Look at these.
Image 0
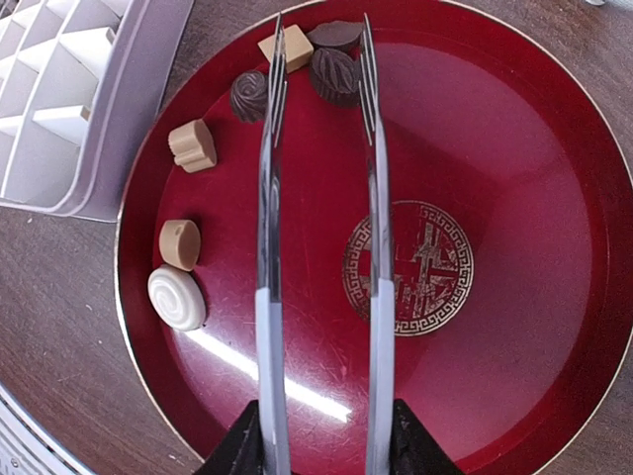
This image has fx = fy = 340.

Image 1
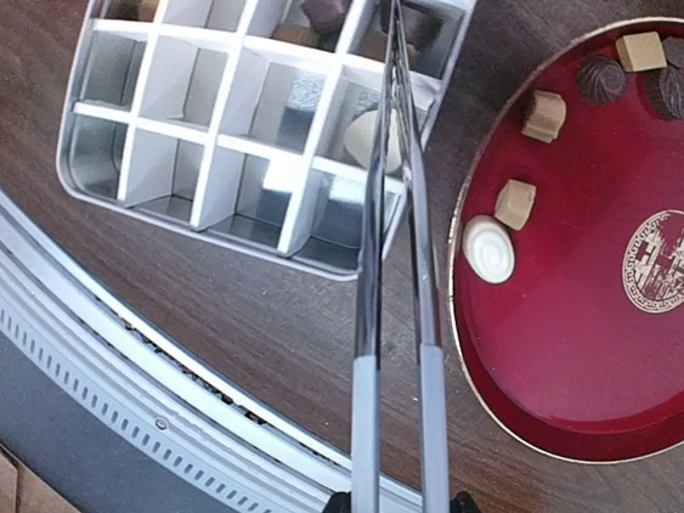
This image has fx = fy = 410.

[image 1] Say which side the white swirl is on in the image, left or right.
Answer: right
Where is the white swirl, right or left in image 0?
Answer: left
